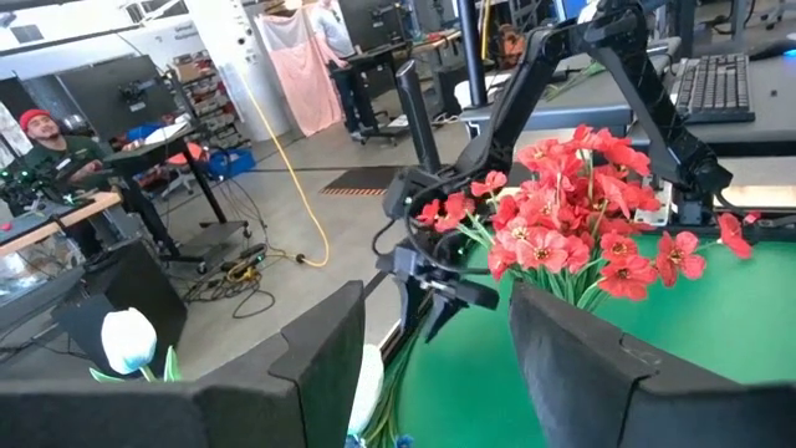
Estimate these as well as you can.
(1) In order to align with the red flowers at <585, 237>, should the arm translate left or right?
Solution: right
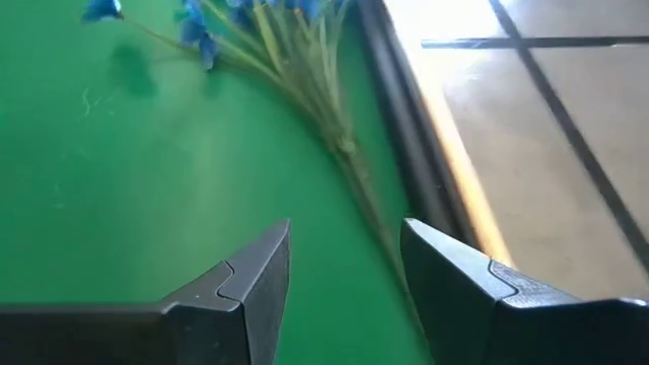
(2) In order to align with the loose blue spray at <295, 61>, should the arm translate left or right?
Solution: left
